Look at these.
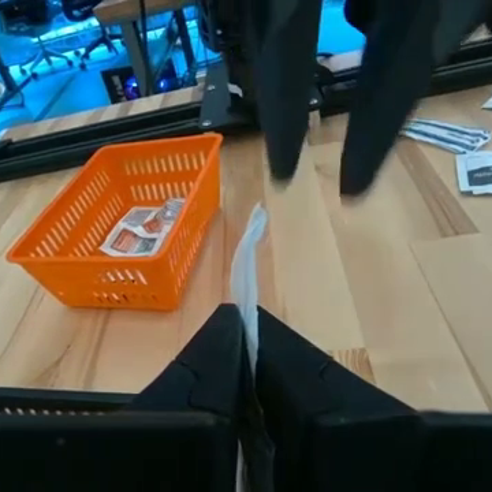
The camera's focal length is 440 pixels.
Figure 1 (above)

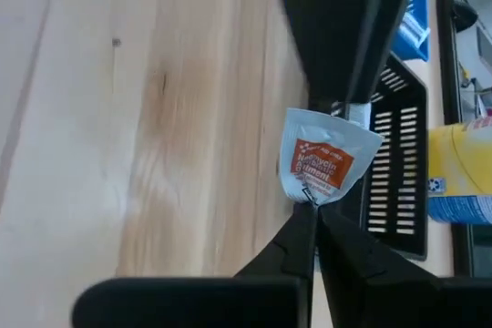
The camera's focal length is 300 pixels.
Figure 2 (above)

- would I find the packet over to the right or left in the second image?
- Right.
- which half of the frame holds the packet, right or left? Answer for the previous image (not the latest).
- Left.
